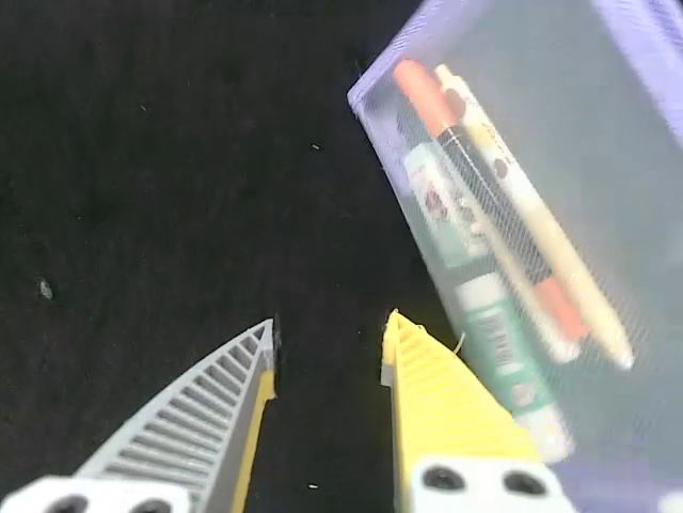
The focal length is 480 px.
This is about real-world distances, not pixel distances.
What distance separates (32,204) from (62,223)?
0.019 meters

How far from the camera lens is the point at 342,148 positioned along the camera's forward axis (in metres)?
0.302

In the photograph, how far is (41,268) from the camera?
26.5cm

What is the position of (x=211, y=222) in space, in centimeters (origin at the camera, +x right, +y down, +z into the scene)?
(-7.6, -2.0, 28.4)

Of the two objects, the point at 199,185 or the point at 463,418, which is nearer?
the point at 463,418

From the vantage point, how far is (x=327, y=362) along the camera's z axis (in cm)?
28.1

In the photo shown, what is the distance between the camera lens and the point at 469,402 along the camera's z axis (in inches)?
4.70

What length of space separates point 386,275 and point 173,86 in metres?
0.171

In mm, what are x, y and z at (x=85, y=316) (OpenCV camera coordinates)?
(-141, 33, 266)

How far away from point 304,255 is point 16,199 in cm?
16.2

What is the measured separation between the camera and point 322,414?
276 mm

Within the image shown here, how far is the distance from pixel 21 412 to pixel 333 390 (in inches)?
6.54

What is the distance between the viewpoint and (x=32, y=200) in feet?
0.882

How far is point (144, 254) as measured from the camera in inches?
10.83

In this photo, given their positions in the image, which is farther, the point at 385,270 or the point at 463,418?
the point at 385,270

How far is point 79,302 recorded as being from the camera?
267mm

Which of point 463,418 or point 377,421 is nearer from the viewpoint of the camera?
point 463,418

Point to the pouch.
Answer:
(599, 128)
